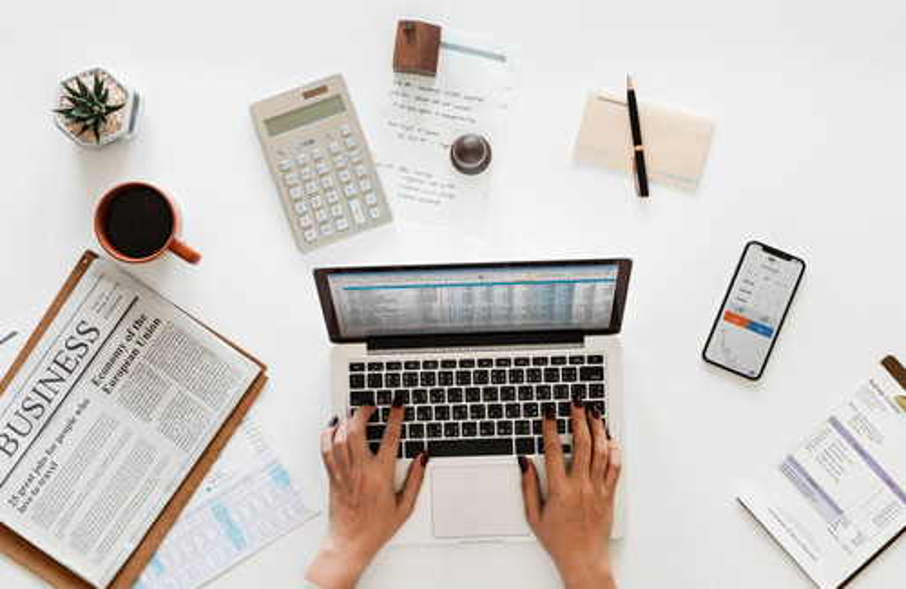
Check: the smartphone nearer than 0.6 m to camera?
No.
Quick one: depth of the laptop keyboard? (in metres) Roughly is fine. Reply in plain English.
The laptop keyboard sits about 1.3 m away.
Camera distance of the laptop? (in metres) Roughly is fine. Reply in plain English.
Maybe 1.3 m.
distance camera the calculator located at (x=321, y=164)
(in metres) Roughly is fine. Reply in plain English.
Somewhere near 1.3 m.
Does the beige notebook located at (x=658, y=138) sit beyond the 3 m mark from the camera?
No.
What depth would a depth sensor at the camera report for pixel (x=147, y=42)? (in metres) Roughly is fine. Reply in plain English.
Close to 1.3 m.
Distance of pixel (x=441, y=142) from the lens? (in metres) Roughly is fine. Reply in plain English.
1.3 m.
